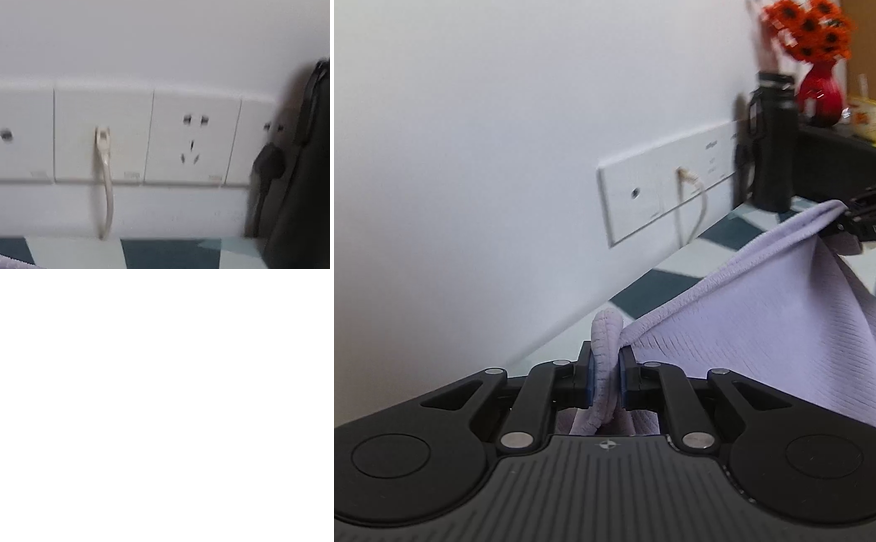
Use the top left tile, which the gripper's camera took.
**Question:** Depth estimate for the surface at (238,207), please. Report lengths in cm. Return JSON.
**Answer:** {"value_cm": 40.3}

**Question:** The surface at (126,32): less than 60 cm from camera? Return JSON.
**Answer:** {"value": true}

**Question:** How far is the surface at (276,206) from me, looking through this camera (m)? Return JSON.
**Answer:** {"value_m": 0.389}

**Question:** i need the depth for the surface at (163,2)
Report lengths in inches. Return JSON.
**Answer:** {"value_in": 12.2}

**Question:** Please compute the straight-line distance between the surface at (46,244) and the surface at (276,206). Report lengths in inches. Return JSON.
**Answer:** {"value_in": 9.8}

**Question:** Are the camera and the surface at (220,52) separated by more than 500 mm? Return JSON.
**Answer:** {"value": false}

